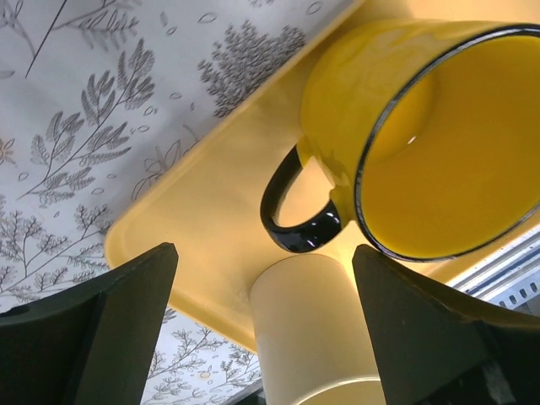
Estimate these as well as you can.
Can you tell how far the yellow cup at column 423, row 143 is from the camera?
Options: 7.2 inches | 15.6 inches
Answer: 7.2 inches
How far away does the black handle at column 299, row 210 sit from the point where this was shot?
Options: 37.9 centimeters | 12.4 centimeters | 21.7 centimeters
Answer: 21.7 centimeters
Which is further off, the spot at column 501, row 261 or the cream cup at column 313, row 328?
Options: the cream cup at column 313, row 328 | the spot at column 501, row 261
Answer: the spot at column 501, row 261
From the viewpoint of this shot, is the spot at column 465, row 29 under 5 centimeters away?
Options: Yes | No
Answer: No
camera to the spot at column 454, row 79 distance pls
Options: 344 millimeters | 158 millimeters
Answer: 158 millimeters
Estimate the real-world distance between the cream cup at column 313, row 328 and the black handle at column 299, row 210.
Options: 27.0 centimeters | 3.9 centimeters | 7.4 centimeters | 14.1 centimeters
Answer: 7.4 centimeters
